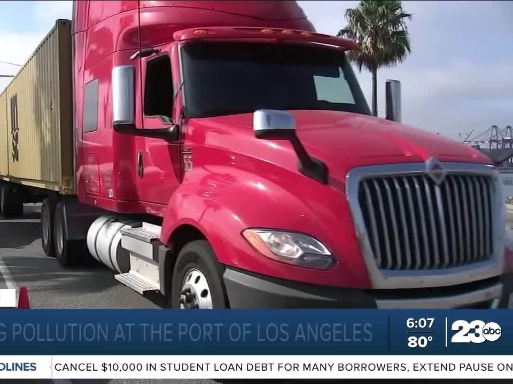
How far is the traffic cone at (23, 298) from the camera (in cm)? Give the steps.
Edge pixels: (23, 285), (23, 309)
Real size ~ 18.5 cm
Size in pixels = 309 - 285 = 24 px
Focal length ~ 570 px
Depth = focal length * real size / size in pixels = 570 * 18.5 / 24 = 439.4 cm
